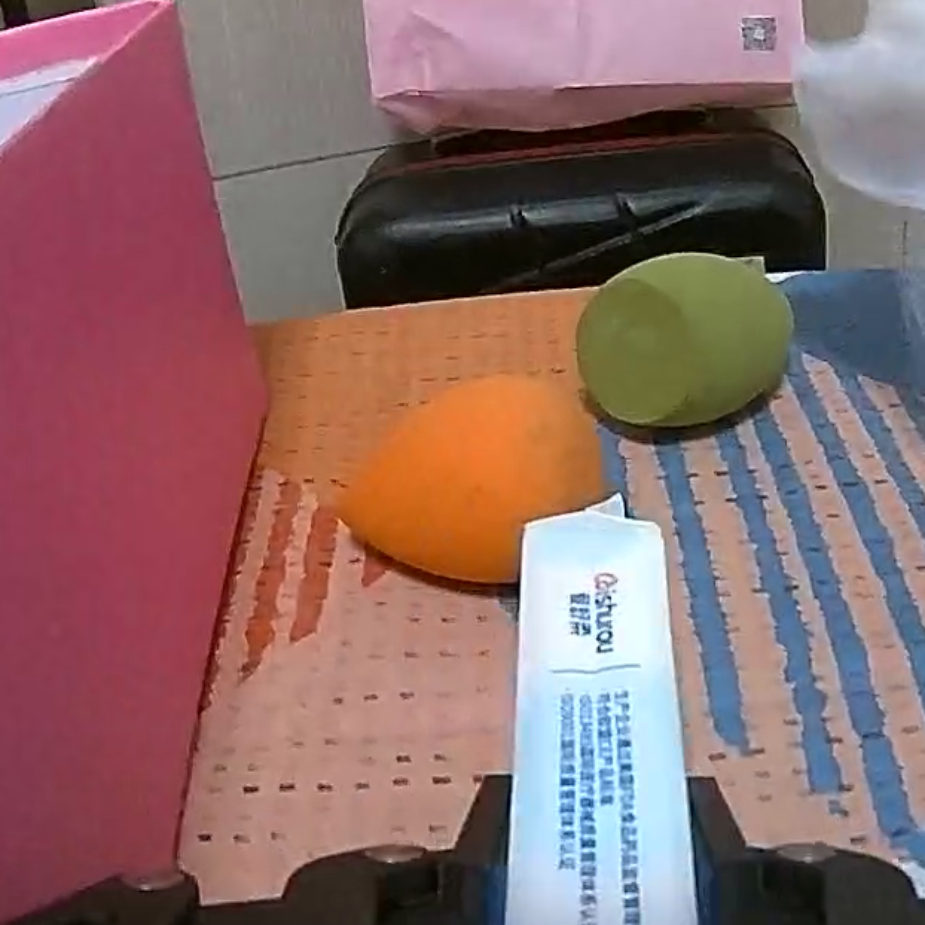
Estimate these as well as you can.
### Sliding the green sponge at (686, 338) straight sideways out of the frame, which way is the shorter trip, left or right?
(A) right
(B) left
A

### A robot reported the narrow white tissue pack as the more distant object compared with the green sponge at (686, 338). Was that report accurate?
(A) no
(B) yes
A

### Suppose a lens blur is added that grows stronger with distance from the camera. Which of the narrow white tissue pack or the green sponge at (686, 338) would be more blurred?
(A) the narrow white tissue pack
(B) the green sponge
B

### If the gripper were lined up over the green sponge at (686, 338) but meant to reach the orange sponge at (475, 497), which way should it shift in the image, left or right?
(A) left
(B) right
A

